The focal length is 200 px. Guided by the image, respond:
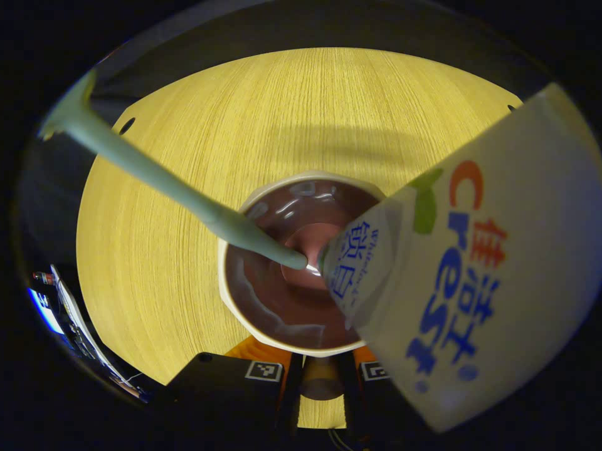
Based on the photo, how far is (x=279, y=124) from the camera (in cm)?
27.4

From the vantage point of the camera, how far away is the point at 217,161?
0.914 feet

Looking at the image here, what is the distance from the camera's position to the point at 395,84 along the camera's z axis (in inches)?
10.31

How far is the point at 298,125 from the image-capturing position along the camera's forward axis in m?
0.27

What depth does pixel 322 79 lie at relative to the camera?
27.8cm

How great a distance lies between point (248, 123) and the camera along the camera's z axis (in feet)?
0.92

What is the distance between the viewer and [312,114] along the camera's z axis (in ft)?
0.89
